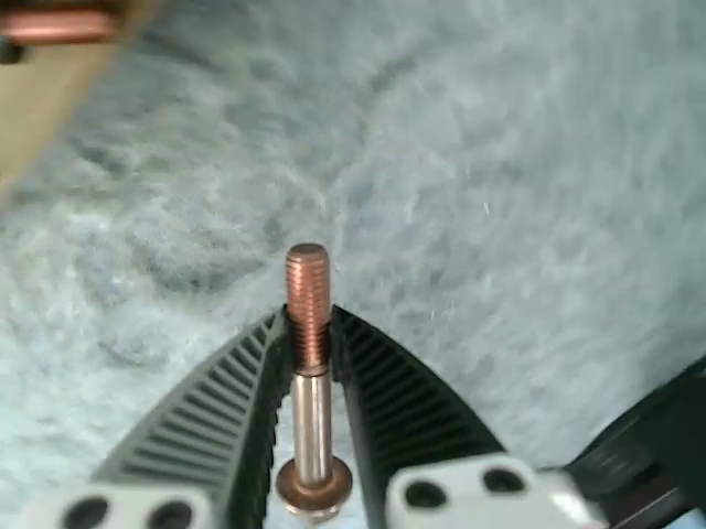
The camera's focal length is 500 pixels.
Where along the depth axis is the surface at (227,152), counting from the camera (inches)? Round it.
6
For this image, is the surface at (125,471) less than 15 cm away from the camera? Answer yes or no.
Yes
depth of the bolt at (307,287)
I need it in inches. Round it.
5
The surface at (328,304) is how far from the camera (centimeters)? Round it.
12
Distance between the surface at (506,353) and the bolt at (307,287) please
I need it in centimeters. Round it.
12
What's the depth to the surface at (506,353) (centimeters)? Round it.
21
